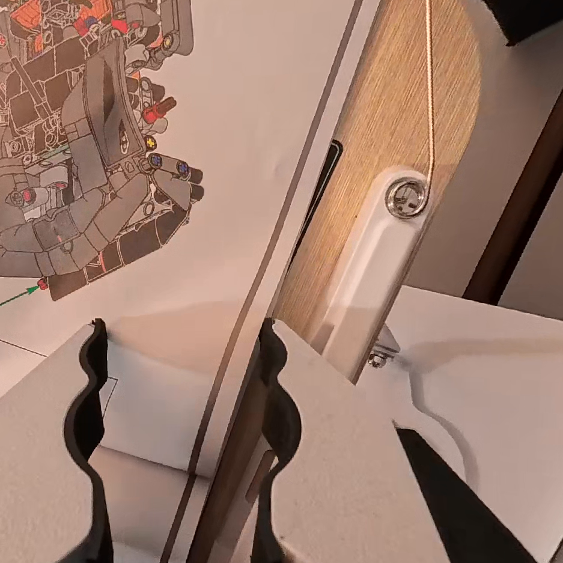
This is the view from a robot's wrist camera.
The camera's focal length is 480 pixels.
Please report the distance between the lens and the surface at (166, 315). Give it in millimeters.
That's 143mm.
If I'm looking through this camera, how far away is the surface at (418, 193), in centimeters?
That's 15.6cm.
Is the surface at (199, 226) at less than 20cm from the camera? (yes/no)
Yes
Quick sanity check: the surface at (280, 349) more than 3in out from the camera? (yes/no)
Yes
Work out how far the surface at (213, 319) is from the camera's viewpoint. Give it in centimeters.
It's 14.2cm away.
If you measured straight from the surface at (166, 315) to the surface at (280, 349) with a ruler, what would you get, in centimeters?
About 4.3cm apart.
